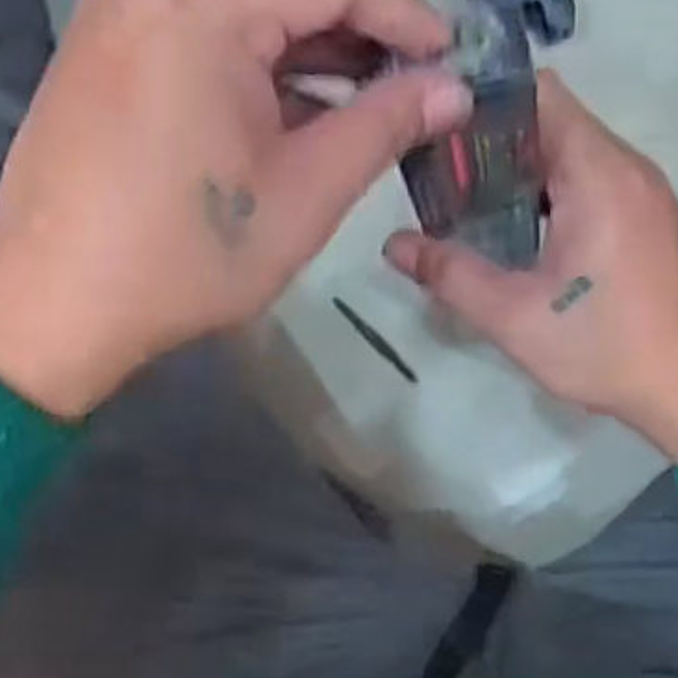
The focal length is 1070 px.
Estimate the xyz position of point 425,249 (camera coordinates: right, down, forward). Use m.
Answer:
(0.032, -0.033, 0.400)

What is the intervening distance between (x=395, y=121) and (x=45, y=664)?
0.234m

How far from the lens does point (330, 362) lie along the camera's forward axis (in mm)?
576

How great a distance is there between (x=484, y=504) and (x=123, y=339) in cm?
34.0

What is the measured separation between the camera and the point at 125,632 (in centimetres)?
39.3

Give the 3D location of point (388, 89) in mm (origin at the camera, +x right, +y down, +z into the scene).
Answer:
(13, -66, 285)

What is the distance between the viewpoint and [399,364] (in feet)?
1.867

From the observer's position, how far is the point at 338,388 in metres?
0.575

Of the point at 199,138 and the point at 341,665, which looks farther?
the point at 341,665

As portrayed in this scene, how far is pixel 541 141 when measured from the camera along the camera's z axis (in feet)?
1.245

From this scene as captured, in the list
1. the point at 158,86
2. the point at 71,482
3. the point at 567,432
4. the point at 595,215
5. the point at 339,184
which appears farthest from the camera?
the point at 567,432

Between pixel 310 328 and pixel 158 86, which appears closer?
pixel 158 86

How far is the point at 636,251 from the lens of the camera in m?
0.368

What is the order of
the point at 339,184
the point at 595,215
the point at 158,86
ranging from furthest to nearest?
the point at 595,215 → the point at 339,184 → the point at 158,86

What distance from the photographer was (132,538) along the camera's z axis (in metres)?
0.406

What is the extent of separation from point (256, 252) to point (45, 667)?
202 millimetres

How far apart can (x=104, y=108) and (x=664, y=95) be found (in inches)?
15.64

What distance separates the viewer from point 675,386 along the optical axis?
0.363 meters

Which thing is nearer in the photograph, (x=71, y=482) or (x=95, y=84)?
(x=95, y=84)

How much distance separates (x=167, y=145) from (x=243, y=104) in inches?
0.80

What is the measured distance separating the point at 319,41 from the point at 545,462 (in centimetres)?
31.3

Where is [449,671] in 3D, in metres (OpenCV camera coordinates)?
(0.042, 0.128, 0.403)

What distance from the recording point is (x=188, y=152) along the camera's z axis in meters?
0.251
